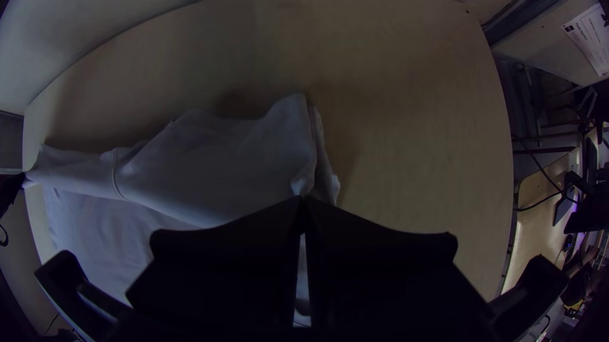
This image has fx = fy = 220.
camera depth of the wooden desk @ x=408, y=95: 21.7 cm
